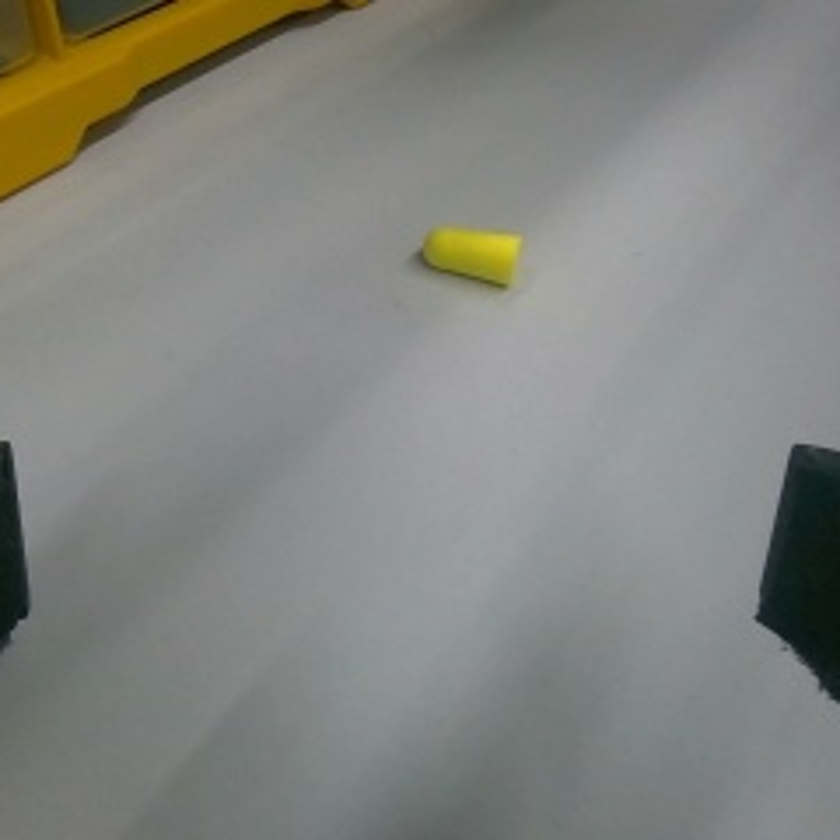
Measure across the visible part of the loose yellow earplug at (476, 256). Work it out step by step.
Physical span ≈ 2.6 cm
Edges: (421, 251), (519, 260)
Apparent span = √((519 - 421)² + (260 - 251)²) = 98 px
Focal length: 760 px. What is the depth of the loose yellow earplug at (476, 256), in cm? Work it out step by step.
Depth = focal length · physical span / apparent span = 760 · 2.6 / 98 = 20.2 cm
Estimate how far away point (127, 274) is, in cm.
20.2
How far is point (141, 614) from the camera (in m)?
0.144
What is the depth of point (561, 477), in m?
0.167
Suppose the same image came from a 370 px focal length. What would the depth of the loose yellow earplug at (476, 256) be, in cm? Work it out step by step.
Depth = focal length · physical span / apparent span = 370 · 2.6 / 98 = 9.8 cm
